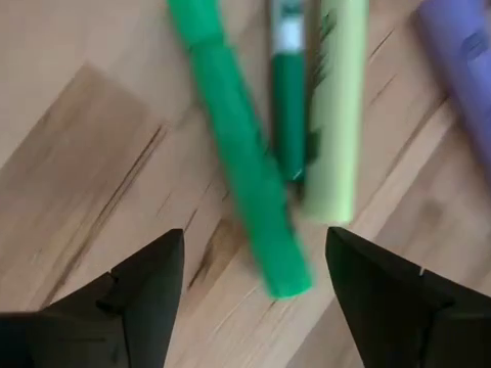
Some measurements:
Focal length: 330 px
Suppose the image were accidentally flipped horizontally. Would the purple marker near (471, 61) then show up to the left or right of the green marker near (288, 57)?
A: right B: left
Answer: B: left
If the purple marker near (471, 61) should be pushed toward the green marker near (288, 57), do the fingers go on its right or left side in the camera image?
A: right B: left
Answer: A: right
